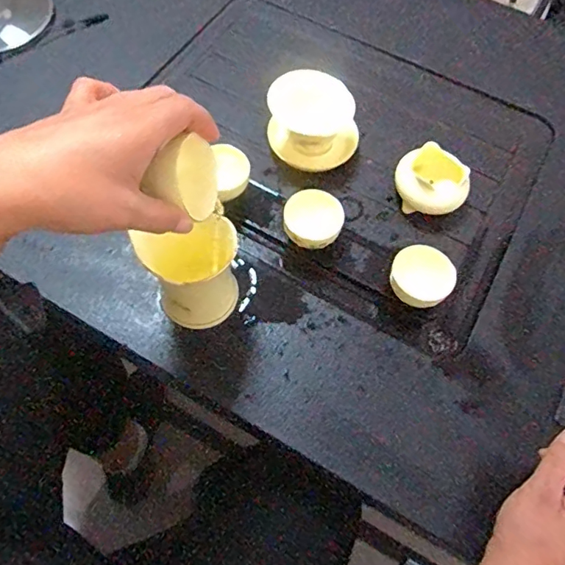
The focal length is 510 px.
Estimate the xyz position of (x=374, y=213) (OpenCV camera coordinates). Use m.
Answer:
(0.101, -0.076, 0.562)

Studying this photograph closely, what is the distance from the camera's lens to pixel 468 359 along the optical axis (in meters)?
0.50

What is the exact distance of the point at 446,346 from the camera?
0.51 metres

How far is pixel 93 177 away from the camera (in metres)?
0.27

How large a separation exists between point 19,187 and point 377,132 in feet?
1.51

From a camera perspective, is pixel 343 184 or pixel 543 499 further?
pixel 343 184

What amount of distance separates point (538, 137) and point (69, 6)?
0.63 meters

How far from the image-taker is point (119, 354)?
2.036ft

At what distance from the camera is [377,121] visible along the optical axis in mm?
626

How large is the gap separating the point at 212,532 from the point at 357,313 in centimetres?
29.7

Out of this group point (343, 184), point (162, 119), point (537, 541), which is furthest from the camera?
point (343, 184)

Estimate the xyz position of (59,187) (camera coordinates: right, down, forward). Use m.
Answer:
(-0.115, -0.049, 0.262)

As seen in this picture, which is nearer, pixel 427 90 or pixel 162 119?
pixel 162 119

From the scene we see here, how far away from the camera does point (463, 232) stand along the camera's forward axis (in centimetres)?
56.1

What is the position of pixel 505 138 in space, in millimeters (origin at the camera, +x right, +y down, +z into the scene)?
(277, -178, 632)

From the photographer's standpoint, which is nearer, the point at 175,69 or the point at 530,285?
the point at 530,285

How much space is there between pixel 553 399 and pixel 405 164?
27.9 centimetres

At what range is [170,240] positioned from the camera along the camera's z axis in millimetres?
416

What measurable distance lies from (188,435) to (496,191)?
463mm

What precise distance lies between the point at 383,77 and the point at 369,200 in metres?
0.21

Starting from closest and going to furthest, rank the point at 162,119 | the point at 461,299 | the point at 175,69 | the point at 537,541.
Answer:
the point at 162,119 → the point at 537,541 → the point at 461,299 → the point at 175,69

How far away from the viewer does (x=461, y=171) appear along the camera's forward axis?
0.53 metres

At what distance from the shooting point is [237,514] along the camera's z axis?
57.2 centimetres
